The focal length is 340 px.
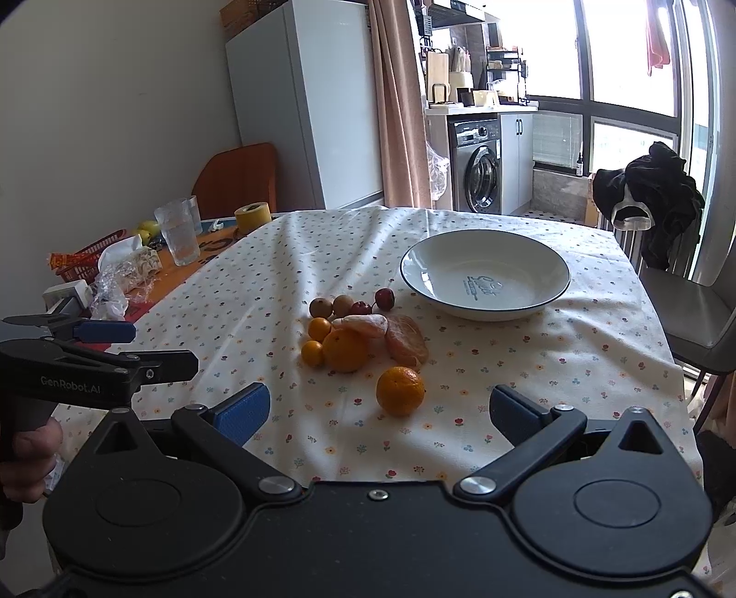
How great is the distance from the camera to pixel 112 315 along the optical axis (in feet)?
1.473

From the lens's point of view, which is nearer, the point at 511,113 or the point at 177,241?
the point at 177,241

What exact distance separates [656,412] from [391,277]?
0.361 m

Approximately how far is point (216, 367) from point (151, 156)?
1264 mm

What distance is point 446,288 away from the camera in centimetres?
41.4

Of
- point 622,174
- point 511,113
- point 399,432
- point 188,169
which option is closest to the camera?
point 399,432

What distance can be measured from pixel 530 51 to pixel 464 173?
160.2 centimetres

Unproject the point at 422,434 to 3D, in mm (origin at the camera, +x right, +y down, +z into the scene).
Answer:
(35, 101, 253)

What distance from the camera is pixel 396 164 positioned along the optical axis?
1.366 meters

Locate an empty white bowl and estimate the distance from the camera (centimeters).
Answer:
(483, 243), 46.7 centimeters

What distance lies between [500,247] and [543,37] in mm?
2813

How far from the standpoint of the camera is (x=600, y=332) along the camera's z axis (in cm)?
30.9

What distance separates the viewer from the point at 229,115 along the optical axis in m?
1.286

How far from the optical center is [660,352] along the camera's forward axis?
10.68 inches

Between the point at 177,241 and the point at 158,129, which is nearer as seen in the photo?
the point at 177,241

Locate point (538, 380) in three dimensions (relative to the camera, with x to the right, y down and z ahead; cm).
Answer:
(14.5, 6.9, 28.3)

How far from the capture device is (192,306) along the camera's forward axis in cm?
46.1

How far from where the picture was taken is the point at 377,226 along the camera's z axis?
60.4cm
